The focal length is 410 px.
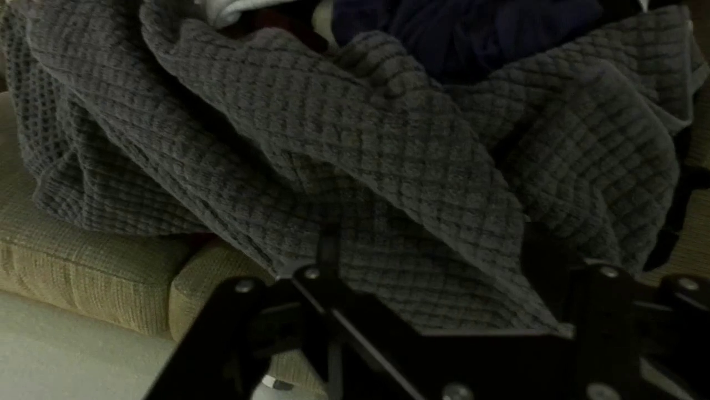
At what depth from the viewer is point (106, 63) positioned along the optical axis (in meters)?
0.342

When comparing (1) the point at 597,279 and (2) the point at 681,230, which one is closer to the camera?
(1) the point at 597,279

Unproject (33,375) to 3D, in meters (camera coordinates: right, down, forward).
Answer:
(-0.500, 0.268, 0.628)

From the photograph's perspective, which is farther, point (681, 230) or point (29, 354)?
point (29, 354)

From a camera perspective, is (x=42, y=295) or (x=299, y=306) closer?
(x=299, y=306)

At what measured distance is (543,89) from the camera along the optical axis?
0.278m

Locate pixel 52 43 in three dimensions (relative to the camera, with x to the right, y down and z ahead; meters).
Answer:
(-0.277, -0.143, 0.370)

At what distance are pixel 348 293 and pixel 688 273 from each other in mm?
590

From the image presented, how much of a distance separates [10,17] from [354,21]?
0.461 metres

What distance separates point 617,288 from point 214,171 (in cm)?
28.1

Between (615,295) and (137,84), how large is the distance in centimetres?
34.7

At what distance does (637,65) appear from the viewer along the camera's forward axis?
0.291 metres

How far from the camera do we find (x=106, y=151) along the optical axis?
446 millimetres

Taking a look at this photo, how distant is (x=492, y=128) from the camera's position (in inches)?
10.98

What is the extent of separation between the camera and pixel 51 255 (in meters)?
0.526

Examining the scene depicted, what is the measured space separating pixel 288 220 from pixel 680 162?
467 millimetres

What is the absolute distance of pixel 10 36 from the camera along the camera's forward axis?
51.4 cm

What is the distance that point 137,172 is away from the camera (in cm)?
47.3

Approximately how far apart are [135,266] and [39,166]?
0.565 feet

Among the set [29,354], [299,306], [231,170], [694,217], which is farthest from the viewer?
[29,354]

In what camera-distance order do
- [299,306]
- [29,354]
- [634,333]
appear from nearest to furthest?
[634,333]
[299,306]
[29,354]

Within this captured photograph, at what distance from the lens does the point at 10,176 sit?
577 millimetres

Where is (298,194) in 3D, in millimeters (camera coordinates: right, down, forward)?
(-46, -5, 319)
